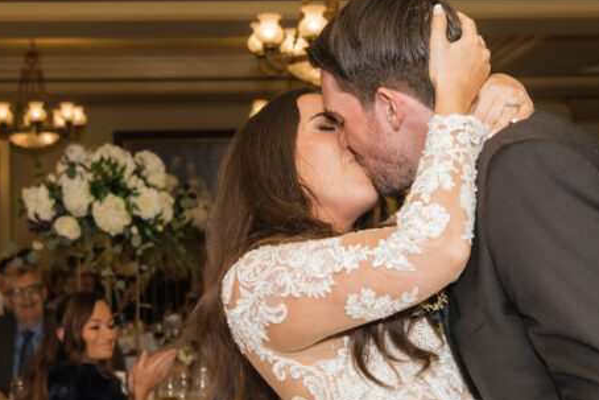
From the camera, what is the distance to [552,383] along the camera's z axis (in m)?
1.54

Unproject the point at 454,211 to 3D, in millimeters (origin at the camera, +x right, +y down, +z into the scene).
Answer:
(201, 16, 1525)

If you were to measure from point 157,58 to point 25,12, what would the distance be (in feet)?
15.6

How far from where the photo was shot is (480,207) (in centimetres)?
150

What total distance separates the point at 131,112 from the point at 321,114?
44.9ft

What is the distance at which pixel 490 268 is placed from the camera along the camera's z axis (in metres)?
1.52

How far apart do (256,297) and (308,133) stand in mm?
395

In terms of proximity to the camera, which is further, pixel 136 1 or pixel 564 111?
pixel 564 111

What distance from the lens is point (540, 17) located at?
870cm

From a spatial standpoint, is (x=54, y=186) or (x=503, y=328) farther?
(x=54, y=186)

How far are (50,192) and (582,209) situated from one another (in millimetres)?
4410

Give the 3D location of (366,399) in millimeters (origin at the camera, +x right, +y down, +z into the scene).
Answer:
(101, 303, 1783)

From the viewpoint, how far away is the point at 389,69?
1.65 metres

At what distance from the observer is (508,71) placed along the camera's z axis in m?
12.9

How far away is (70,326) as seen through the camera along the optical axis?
4526 mm

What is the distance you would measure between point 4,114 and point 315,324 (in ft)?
33.9

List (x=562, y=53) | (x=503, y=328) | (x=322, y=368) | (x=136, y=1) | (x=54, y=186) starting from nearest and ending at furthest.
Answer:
1. (x=503, y=328)
2. (x=322, y=368)
3. (x=54, y=186)
4. (x=136, y=1)
5. (x=562, y=53)

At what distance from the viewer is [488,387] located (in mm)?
1562

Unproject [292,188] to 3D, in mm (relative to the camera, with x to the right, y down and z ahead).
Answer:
(-12, -20, 2028)

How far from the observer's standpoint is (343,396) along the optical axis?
5.88 ft

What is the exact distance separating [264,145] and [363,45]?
45 cm

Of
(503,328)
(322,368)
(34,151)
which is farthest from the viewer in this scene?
(34,151)
